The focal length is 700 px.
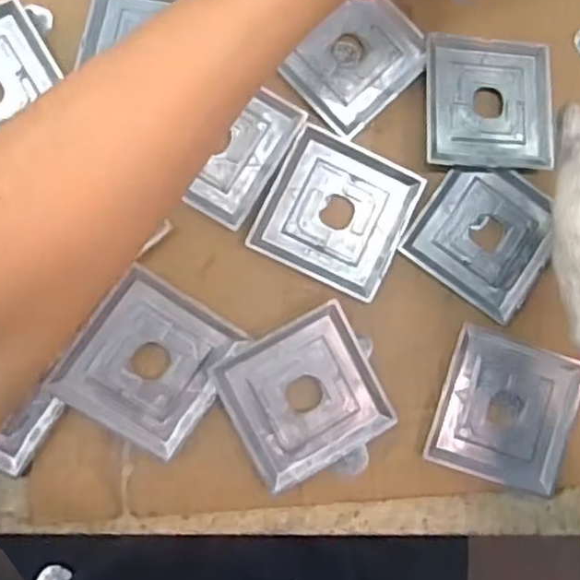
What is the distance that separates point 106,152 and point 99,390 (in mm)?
232

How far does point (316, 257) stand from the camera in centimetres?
46.0

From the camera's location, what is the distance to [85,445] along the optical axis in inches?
18.57

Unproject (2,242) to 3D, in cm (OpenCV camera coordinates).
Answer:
(-9.5, -1.7, 24.7)

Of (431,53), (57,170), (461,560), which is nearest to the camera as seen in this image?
(57,170)

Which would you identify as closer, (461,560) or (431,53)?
(431,53)

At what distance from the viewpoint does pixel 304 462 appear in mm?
463

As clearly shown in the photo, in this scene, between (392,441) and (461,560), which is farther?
(461,560)

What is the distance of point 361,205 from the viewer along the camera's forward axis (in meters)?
0.457

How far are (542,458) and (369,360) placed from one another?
13.1 cm

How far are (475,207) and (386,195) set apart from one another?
0.200 feet

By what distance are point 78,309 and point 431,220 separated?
0.838 feet

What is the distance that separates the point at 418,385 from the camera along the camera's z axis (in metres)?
0.465

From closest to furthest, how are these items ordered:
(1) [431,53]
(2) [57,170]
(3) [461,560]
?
(2) [57,170] < (1) [431,53] < (3) [461,560]

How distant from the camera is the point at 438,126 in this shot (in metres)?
0.448

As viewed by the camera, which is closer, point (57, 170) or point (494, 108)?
point (57, 170)

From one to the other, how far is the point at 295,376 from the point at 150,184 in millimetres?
214

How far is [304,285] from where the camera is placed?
18.18 inches

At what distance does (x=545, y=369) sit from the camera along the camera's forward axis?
1.514ft

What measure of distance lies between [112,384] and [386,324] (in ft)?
0.571

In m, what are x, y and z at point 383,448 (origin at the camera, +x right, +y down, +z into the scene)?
(0.062, 0.100, 0.466)

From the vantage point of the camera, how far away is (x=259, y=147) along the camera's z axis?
18.05 inches

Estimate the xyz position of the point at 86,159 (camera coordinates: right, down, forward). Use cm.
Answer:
(-7.2, -4.8, 25.7)
